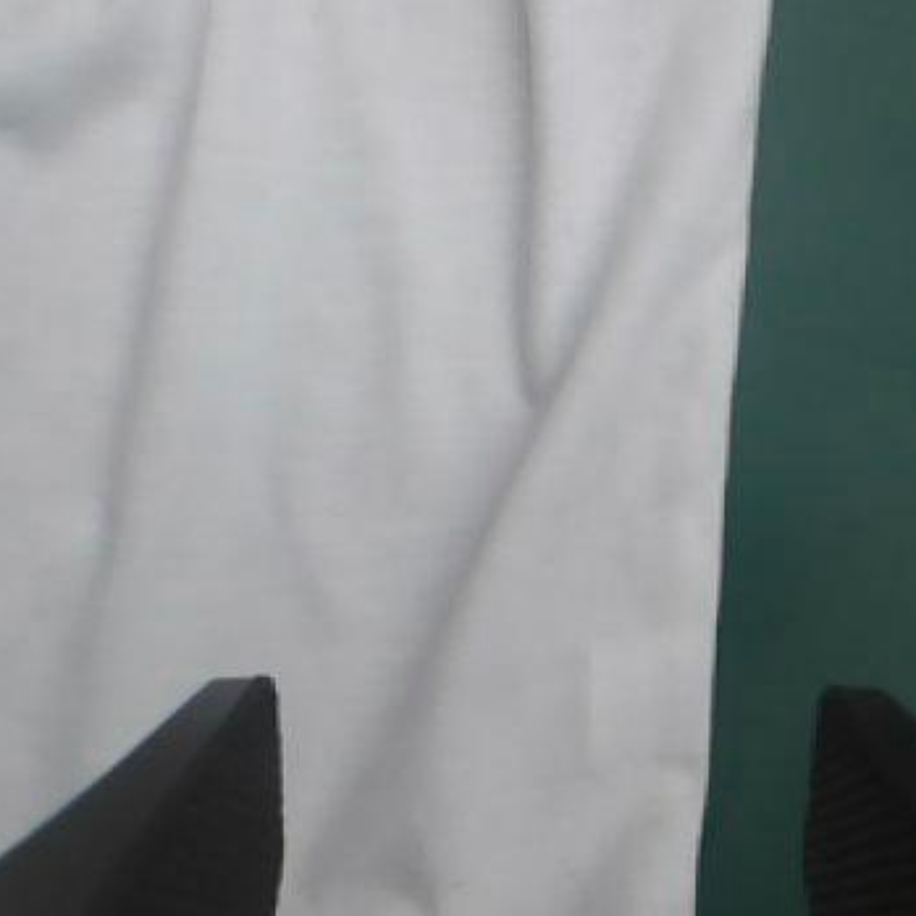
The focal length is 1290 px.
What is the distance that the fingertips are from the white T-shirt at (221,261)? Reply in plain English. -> Straight-line range from the fingertips to the white T-shirt at (221,261): 15.3 cm.
